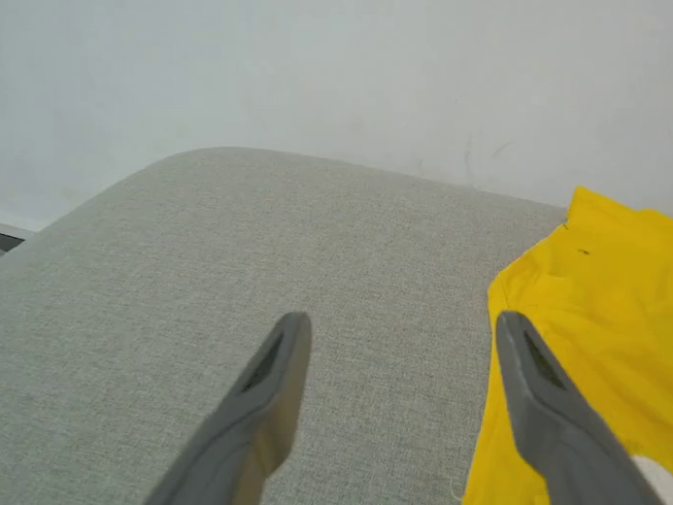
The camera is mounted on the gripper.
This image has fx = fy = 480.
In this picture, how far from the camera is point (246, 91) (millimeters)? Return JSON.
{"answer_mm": 632}
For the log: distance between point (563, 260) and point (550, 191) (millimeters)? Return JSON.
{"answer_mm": 270}
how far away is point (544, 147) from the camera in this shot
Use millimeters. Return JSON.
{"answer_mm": 521}
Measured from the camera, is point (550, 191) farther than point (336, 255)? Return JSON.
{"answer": true}
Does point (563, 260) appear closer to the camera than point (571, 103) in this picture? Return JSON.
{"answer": true}
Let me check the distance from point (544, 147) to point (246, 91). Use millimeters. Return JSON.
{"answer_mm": 371}
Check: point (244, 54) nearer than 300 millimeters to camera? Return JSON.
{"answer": false}
